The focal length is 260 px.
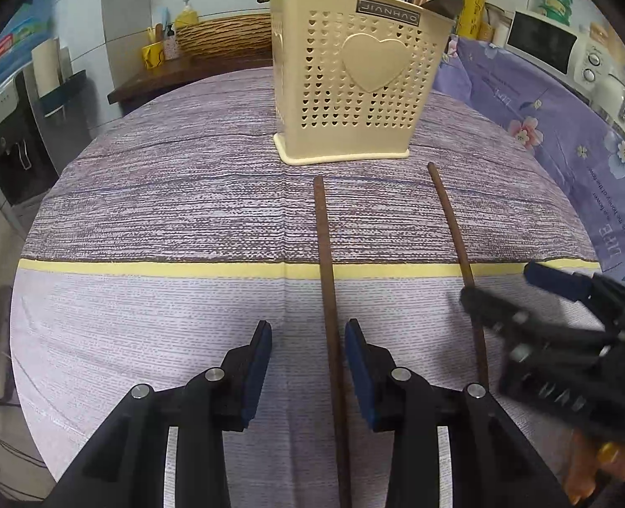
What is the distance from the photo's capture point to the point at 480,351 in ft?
0.410

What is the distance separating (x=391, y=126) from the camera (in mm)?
206

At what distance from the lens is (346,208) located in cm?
18.6

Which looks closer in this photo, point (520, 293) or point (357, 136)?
point (520, 293)

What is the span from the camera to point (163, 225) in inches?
6.57

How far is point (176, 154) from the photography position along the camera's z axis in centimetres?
22.4

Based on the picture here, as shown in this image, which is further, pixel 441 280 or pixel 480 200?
pixel 480 200

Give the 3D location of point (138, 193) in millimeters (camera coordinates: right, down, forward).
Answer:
(-156, -55, 186)

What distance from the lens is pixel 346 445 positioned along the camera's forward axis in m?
0.096

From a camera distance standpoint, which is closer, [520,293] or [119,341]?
[119,341]

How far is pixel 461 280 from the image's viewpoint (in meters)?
0.156

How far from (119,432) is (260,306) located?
100mm

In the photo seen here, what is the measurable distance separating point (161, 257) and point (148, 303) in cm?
3.3

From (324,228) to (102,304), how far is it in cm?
16.3

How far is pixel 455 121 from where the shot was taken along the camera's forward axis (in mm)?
337

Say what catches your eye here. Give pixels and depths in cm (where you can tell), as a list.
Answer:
- microwave [546,41]
- cream perforated utensil holder [350,85]: 16.6 cm
- purple floral cloth [537,120]
- wicker basket [224,36]
- yellow cup [153,54]
- striped tablecloth [162,211]: 17.5 cm

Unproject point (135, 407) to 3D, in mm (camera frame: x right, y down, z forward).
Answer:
(-55, 47, 54)

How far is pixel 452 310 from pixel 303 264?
0.099m
